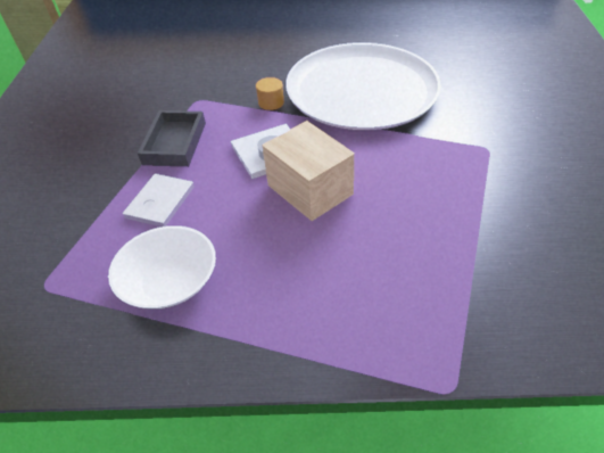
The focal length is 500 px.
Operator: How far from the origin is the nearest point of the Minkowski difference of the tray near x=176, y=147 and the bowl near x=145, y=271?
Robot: 15.4 cm.
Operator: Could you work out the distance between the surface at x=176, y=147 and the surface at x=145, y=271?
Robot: 24.3 cm.
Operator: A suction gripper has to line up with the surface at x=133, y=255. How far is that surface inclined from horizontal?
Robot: 54 degrees.
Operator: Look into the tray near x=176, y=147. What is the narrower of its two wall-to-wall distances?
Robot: 6.0 cm.
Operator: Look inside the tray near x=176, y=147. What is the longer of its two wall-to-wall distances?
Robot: 9.8 cm.
